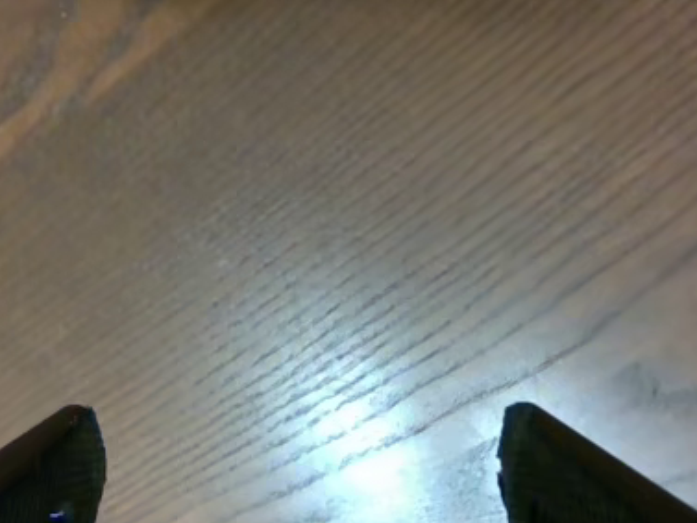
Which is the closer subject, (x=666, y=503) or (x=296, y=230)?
(x=666, y=503)

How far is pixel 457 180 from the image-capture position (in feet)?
0.654

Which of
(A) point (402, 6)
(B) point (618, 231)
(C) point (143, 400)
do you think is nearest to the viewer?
(A) point (402, 6)

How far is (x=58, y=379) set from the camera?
0.224m

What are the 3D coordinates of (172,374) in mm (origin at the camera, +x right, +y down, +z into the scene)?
(-66, 42, 223)

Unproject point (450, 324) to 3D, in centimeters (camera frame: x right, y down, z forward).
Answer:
(3.5, 2.2, 21.5)

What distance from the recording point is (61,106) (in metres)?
0.193

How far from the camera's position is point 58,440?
7.8cm

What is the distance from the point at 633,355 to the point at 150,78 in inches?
7.43

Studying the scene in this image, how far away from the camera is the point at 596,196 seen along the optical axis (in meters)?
0.200

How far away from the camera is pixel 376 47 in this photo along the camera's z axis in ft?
0.613

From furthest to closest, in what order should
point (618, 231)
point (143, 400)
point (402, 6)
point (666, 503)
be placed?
point (143, 400) > point (618, 231) > point (402, 6) > point (666, 503)

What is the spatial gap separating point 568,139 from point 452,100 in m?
0.039

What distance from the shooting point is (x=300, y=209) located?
203mm

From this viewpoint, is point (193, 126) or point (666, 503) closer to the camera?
point (666, 503)

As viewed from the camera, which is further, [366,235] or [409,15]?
[366,235]

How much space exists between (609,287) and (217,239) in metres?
0.133

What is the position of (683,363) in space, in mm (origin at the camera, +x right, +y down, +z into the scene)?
(114, 34, 217)

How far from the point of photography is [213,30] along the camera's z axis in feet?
0.608

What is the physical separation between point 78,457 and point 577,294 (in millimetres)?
172

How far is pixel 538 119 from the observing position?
7.61 inches

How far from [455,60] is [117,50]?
109 millimetres

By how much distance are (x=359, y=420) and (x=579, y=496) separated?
0.157 meters
